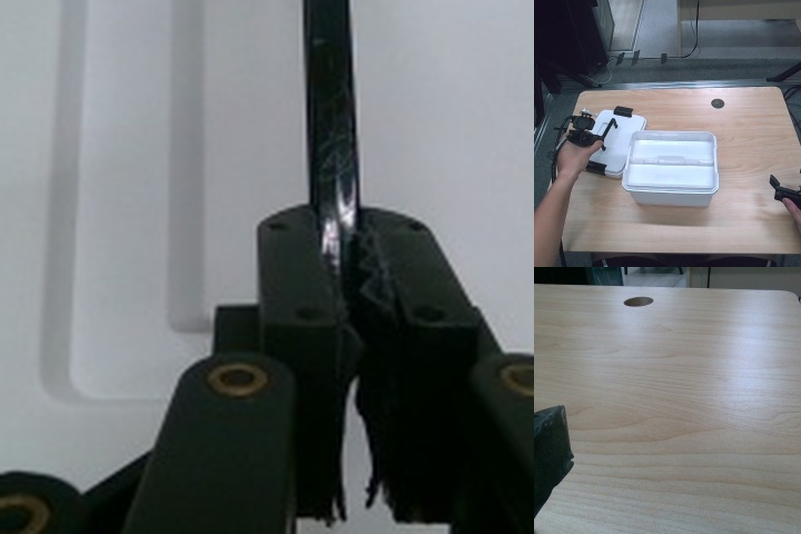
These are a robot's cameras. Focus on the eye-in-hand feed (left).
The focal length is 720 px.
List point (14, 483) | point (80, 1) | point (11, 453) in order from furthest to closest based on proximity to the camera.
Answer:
point (80, 1), point (11, 453), point (14, 483)

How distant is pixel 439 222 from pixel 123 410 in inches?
2.98

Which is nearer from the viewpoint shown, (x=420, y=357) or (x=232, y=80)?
(x=420, y=357)

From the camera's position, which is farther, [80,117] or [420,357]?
[80,117]

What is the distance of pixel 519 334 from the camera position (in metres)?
0.146

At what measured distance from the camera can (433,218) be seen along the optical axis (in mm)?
150

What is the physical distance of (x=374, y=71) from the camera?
0.157 meters

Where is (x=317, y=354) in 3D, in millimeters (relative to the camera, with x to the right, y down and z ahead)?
(6, 10, 81)

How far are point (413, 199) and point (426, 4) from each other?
0.150 ft

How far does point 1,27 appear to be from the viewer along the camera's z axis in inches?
6.28

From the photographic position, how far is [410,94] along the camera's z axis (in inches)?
6.14

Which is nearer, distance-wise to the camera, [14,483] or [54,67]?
[14,483]

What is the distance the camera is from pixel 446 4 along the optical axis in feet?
0.525

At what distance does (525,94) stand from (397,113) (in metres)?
0.029

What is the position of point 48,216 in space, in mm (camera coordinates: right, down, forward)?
(-46, -11, 151)

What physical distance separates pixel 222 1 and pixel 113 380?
0.288 ft

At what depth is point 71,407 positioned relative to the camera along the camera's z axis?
143 millimetres

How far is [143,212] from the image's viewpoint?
6.11 inches

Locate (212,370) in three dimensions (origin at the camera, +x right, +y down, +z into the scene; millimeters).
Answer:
(-6, 11, 77)

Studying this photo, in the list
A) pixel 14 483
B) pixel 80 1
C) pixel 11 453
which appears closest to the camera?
pixel 14 483

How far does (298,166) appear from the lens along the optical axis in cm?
15.4
